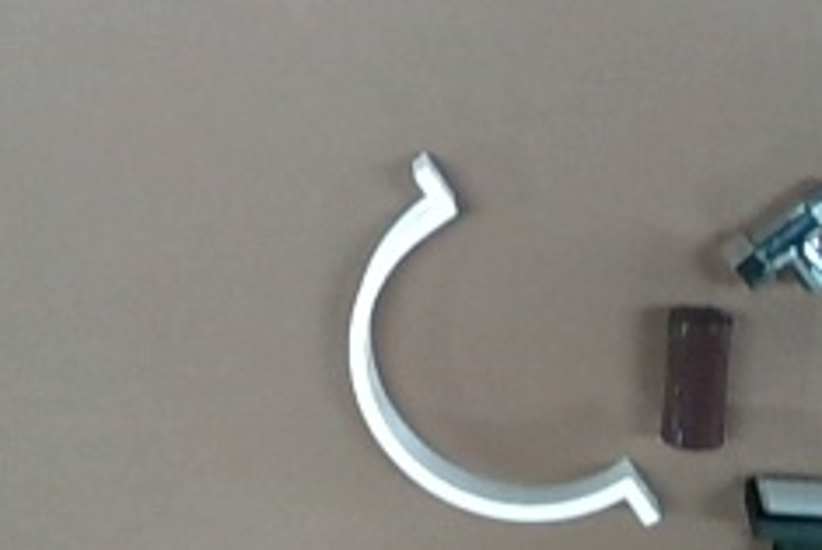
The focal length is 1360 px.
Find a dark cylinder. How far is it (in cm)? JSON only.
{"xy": [701, 334], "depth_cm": 60.5}
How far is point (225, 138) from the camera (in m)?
0.63
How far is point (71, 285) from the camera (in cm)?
65.4
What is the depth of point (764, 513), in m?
0.62
